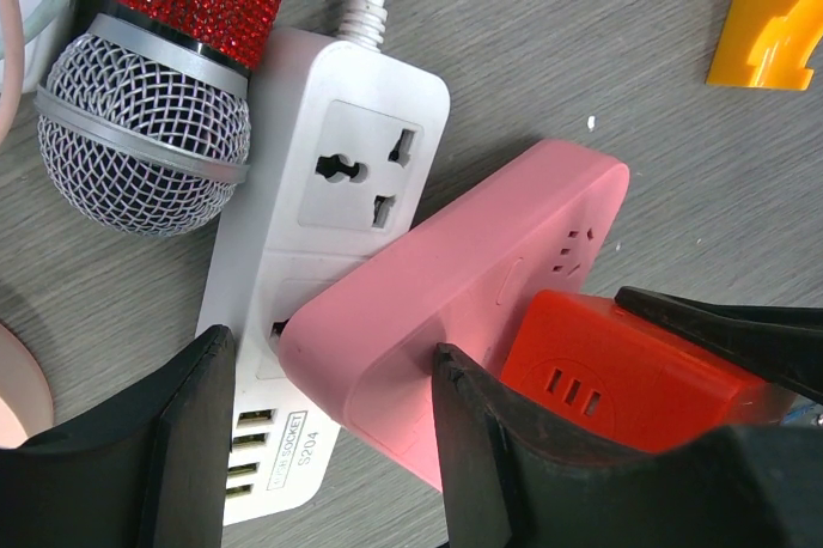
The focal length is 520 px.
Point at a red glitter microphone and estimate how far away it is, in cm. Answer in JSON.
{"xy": [144, 131], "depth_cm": 10.5}
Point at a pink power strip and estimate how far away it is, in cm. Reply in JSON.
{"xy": [446, 286], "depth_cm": 13.9}
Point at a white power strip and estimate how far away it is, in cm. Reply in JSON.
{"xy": [348, 107], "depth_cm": 12.3}
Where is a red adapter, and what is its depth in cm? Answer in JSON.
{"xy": [613, 371], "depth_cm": 14.2}
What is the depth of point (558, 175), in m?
0.17
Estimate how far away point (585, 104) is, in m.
0.20
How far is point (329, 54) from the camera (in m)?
0.11
